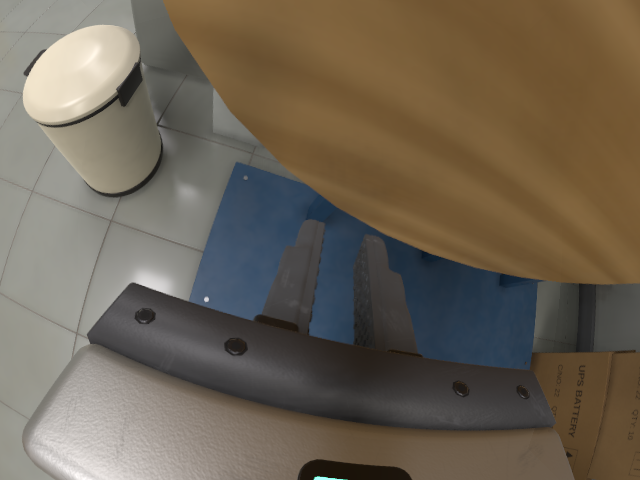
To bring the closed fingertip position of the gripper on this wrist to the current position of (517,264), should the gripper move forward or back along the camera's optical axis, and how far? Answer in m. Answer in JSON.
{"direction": "forward", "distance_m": 0.068}

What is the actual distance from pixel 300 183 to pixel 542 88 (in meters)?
0.76

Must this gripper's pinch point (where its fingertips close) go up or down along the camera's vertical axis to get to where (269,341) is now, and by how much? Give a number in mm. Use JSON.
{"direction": "down", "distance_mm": 18}

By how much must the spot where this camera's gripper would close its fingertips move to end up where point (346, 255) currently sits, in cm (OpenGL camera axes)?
(5.9, -3.8, -65.1)

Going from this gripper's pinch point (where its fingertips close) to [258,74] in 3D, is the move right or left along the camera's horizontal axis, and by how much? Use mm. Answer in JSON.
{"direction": "left", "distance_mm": 33}

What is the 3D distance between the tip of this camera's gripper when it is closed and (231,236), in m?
0.61

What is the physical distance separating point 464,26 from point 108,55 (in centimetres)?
57.0

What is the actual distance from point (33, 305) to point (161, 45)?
79.6 centimetres

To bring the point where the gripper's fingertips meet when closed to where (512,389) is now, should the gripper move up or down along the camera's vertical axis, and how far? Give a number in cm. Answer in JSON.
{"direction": "down", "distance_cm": 3.5}

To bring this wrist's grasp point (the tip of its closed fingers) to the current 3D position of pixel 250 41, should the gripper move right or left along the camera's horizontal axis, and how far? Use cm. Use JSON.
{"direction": "left", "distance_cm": 3.4}

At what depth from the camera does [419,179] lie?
5.84 inches

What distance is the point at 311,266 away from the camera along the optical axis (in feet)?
0.37

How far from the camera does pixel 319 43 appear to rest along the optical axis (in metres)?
0.09

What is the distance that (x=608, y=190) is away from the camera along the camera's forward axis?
10.2cm

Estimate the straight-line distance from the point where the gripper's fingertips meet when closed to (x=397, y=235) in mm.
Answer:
88

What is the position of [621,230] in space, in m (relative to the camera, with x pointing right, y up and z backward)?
(0.186, 0.006, -0.125)

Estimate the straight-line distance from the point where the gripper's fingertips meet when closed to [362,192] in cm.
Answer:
4.1

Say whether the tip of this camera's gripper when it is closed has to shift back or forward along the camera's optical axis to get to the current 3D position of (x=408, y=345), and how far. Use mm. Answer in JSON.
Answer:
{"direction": "back", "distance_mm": 66}

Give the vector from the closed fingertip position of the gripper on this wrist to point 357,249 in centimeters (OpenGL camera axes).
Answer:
(9.0, -2.3, -66.5)

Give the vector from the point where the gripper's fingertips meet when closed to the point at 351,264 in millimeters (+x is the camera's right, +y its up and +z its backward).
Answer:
(73, -61, -649)
